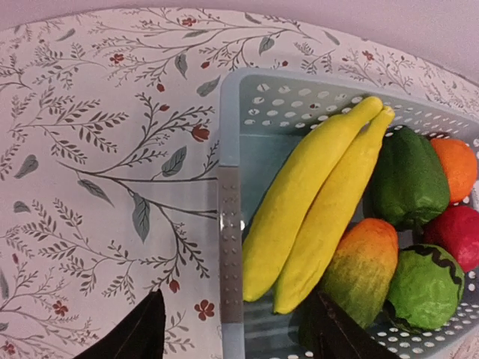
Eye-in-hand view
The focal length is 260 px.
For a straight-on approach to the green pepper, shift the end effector 14 cm right and 1 cm up.
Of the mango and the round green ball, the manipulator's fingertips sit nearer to the mango.
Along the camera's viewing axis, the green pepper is 18 cm out.
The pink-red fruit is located 22 cm from the end effector's fingertips.
